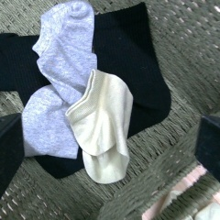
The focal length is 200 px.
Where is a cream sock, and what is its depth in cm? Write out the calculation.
Position in the image: (103, 124)
Endpoints: (94, 180), (101, 71)
Size in the image = sqrt((101 - 94)^2 + (180 - 71)^2) = 109 px
Actual size: about 12.7 cm
Depth = focal length * actual size / size in the image = 200 * 12.7 / 109 = 23.3 cm
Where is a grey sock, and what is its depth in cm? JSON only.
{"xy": [64, 59], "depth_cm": 22.9}
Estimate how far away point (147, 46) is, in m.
0.25
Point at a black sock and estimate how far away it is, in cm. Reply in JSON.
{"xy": [145, 72], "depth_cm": 24.3}
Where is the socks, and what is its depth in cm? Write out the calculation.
Position in the image: (108, 151)
Endpoints: (95, 180), (101, 71)
Size in the image = sqrt((101 - 95)^2 + (180 - 71)^2) = 109 px
Actual size: about 12.7 cm
Depth = focal length * actual size / size in the image = 200 * 12.7 / 109 = 23.3 cm
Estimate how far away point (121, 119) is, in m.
0.20
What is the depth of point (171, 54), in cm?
24.8
